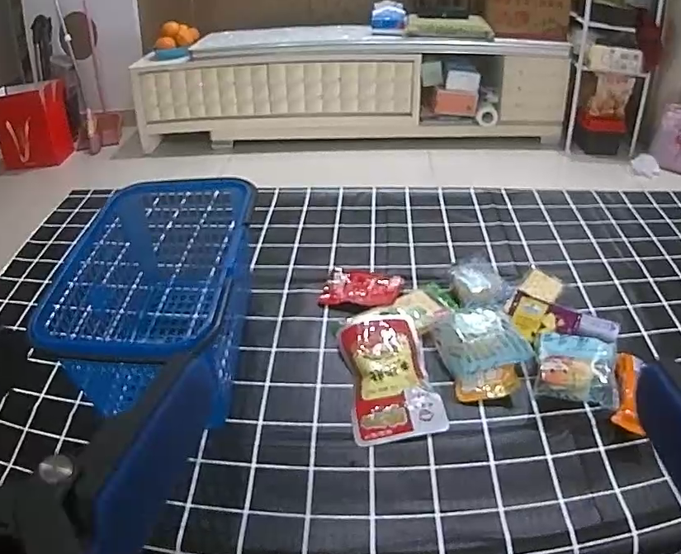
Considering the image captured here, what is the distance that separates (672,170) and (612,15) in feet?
2.208

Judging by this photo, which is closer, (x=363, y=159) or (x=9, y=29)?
(x=363, y=159)

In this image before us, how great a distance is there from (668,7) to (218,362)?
205.0 centimetres

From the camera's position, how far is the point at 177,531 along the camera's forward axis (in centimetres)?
36.4

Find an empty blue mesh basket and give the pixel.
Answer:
[150, 290]

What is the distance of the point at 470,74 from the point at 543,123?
0.371 m

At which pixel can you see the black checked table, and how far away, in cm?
(588, 496), 35.7 cm

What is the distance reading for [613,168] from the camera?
170.3 centimetres

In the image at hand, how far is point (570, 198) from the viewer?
28.94 inches

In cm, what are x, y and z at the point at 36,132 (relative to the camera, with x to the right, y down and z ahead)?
(-137.6, -57.5, 188.4)

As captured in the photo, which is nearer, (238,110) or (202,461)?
(202,461)

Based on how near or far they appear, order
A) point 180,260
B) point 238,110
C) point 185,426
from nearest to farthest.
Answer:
point 185,426, point 180,260, point 238,110

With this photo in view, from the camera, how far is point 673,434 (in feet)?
0.279

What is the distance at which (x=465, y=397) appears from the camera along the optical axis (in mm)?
460

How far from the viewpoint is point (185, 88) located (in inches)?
71.96

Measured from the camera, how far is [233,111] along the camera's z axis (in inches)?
74.08

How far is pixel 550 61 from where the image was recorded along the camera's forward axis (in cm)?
167.1

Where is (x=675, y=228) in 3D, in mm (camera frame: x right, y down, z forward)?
(508, -63, 646)

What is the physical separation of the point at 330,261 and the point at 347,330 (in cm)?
14.2
